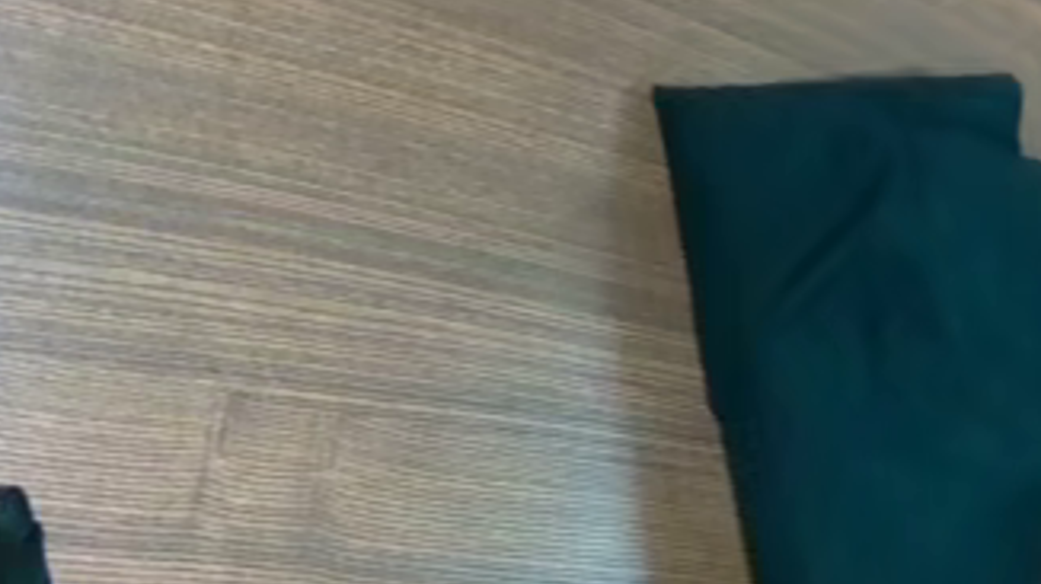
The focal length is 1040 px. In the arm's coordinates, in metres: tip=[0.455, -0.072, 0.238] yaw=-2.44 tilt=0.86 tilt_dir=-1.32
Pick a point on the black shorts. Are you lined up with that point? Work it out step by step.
Black shorts: at (934, 365)
Going straight down, the gripper lands at: (170, 501)
Gap right in the picture ≈ 0.286 m
Gap up in the picture ≈ 0.054 m
Picture right, in the arm's axes = (cos(yaw), sin(yaw)) = (cos(-2.44), sin(-2.44)) = (-0.764, -0.645)
Picture up, in the arm's axes = (-sin(yaw), cos(yaw)) = (0.645, -0.764)
Move = gap right · picture right + gap up · picture up = 0.286 · (-0.764, -0.645) + 0.054 · (0.645, -0.764) = (-0.184, -0.226) m
New position = tip + move = (0.455, -0.072) + (-0.184, -0.226) = (0.271, -0.298) m
Distance to move = √((-0.184)² + (-0.226)²) = 0.291 m
Lined up (within 0.02 m)? 0.291 ≥ 0.02, so no
